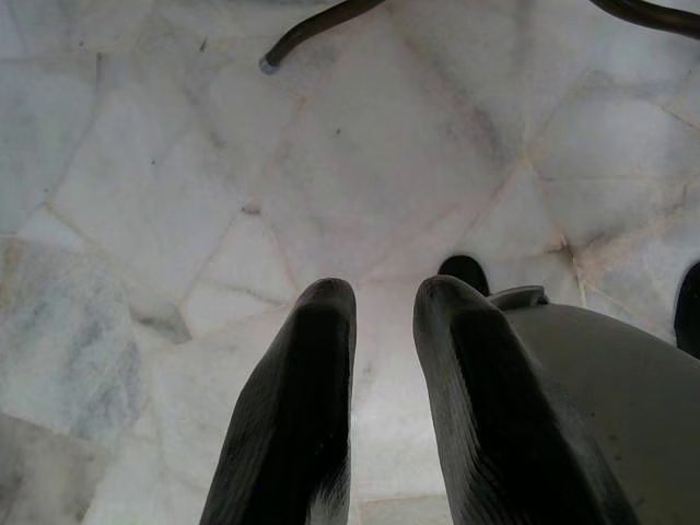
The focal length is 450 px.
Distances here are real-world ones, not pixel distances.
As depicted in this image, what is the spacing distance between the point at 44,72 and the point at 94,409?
635 millimetres

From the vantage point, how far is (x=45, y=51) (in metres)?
0.846

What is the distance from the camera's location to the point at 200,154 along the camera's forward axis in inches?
29.09

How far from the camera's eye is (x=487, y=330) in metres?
0.070

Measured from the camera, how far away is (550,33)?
0.630 m

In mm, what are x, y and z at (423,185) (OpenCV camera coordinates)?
(102, -113, 662)

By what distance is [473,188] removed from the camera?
0.649 metres

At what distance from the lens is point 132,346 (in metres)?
0.772

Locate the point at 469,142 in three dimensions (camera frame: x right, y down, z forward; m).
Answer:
(0.167, -0.173, 0.650)

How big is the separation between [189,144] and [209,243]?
169mm

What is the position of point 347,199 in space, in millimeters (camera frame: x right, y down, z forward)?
(-11, -95, 684)

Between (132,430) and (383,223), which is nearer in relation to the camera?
(383,223)

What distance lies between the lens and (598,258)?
61.9 centimetres

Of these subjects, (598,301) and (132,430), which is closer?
(598,301)

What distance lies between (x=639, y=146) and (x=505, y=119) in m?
0.181

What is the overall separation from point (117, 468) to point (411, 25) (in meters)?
0.884

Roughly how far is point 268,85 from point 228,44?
0.345 ft

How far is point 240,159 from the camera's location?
0.721m

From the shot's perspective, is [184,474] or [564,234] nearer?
[564,234]

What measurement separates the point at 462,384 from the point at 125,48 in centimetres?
93.7

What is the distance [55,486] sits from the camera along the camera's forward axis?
32.43 inches
